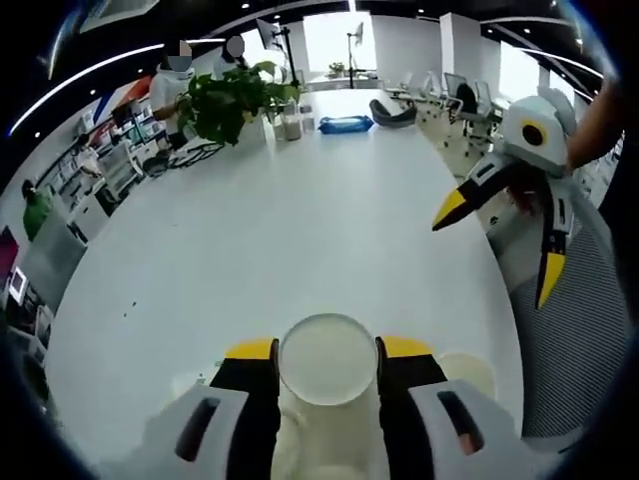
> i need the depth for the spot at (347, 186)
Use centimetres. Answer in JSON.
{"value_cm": 40.2}
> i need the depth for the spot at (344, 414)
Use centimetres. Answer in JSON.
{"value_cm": 15.2}
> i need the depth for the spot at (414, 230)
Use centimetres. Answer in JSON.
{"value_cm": 30.5}
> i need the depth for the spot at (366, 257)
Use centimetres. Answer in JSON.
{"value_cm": 28.1}
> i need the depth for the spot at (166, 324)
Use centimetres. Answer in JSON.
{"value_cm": 22.9}
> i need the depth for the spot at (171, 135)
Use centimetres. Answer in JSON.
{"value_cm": 97.7}
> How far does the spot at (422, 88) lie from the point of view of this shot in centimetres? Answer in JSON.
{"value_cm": 301.3}
